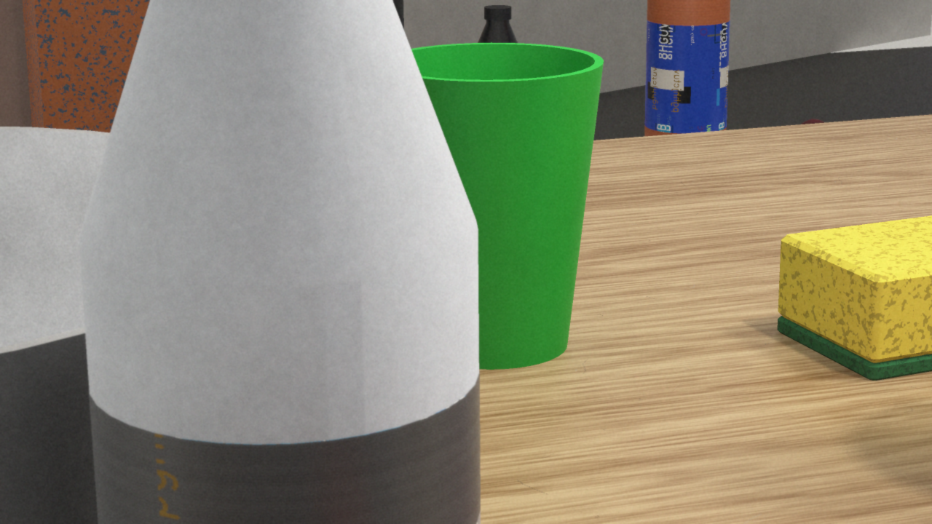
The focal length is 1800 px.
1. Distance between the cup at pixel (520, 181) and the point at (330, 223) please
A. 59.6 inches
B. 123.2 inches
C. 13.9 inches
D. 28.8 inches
C.
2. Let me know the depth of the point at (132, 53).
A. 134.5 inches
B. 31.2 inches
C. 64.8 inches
A.
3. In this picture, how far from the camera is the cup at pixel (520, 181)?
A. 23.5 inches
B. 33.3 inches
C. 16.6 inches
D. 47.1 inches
A.
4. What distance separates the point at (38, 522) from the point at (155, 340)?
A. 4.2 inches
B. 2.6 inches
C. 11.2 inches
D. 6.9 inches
B.
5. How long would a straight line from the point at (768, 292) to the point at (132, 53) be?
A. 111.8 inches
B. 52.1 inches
A.
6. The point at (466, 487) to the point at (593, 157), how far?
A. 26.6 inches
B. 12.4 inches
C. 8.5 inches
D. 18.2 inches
A.
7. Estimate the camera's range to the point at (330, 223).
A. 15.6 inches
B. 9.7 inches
B.
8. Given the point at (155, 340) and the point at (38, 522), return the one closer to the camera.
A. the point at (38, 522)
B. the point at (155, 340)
B.
